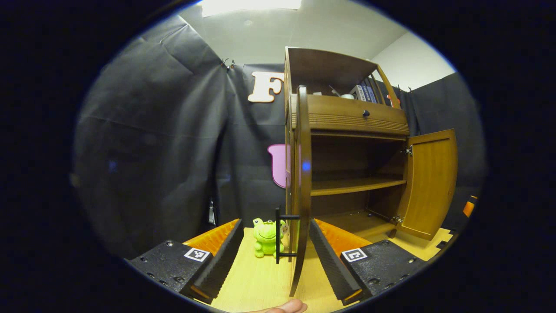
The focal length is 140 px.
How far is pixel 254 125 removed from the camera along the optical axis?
0.800 meters

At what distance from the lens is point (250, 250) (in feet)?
1.711

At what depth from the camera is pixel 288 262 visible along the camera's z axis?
0.459 metres

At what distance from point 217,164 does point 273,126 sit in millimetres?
398

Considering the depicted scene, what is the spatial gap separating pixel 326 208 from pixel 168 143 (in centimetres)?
88.6

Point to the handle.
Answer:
(278,236)

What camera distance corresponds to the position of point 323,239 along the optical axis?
9.6 centimetres

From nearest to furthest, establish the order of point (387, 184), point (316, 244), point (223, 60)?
point (316, 244) → point (387, 184) → point (223, 60)

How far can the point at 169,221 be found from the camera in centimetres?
31.7

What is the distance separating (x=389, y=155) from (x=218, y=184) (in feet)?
3.058

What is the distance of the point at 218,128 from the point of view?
0.629m

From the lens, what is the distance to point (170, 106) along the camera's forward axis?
1.213 ft

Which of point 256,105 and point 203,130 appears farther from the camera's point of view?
point 256,105

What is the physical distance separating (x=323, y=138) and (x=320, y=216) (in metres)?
0.580

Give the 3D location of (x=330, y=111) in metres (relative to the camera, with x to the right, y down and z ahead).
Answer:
(0.178, -0.181, 0.414)

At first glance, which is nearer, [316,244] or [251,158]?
[316,244]

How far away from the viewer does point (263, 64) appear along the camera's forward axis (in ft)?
2.732

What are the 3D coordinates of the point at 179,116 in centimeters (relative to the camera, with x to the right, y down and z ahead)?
(-38.4, -18.7, 42.1)
